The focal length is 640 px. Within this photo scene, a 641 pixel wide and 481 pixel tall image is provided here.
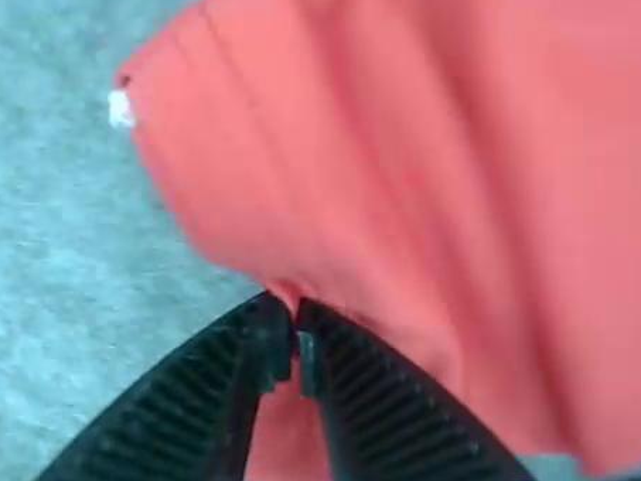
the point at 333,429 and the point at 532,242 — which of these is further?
the point at 532,242

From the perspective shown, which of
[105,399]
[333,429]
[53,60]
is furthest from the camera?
[105,399]

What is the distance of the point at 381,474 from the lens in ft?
0.288

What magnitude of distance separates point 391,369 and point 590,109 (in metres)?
0.062

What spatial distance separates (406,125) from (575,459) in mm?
103

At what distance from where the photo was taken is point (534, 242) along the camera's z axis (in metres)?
0.132

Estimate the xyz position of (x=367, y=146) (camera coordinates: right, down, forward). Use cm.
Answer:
(0.9, -1.9, 12.7)

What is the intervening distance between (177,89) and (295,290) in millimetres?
48

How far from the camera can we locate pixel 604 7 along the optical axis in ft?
0.375

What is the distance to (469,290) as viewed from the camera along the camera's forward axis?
0.140 m

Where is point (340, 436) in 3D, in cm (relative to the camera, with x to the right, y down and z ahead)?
(0.3, 2.9, 9.6)

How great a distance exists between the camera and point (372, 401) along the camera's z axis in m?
0.102

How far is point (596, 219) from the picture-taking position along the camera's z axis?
5.07 inches

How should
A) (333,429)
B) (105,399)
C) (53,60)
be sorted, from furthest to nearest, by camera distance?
1. (105,399)
2. (53,60)
3. (333,429)

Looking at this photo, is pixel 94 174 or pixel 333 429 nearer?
pixel 333 429

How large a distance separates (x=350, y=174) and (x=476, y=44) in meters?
0.034

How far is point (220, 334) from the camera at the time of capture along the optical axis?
118 mm

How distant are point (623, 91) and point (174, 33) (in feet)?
0.281

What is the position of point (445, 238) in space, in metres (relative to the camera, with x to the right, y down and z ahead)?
(0.026, 0.000, 0.135)

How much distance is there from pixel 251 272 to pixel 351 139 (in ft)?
0.121

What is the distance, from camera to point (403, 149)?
12.7cm

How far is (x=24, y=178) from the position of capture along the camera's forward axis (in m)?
0.135

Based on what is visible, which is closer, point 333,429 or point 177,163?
point 333,429
